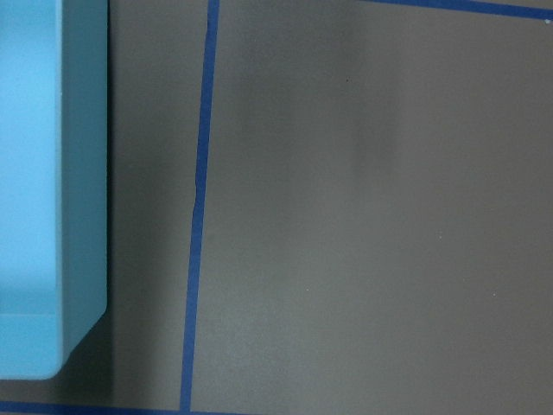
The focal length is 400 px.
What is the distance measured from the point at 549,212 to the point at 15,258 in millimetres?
491

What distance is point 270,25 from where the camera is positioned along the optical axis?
0.354 metres

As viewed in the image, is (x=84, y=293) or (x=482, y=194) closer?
(x=84, y=293)

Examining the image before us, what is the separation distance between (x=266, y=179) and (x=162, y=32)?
0.519 ft

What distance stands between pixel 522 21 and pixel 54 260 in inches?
18.76

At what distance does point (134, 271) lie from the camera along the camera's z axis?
359 millimetres

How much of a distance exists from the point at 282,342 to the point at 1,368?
0.217 meters

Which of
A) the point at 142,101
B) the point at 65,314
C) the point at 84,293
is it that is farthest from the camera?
the point at 142,101

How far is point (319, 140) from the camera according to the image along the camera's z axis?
0.361 m

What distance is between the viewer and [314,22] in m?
0.356

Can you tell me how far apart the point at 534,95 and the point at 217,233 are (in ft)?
1.048

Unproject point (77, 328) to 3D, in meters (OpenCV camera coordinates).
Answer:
(-0.146, 0.090, 0.291)

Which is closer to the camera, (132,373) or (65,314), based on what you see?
(65,314)

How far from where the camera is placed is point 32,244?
1.154 feet

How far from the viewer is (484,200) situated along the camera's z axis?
371 mm

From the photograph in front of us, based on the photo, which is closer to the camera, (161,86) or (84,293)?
(84,293)

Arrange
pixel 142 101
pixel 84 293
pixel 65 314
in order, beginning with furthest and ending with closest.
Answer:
1. pixel 142 101
2. pixel 84 293
3. pixel 65 314

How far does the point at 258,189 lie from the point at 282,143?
47 mm

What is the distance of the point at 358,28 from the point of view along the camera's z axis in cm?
35.8

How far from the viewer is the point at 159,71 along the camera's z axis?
0.351 meters

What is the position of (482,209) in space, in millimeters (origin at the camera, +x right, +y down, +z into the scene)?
(192, 3, 372)

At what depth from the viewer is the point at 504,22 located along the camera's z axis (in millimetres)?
363

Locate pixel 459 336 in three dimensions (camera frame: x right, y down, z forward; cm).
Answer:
(17.3, 12.4, 37.7)
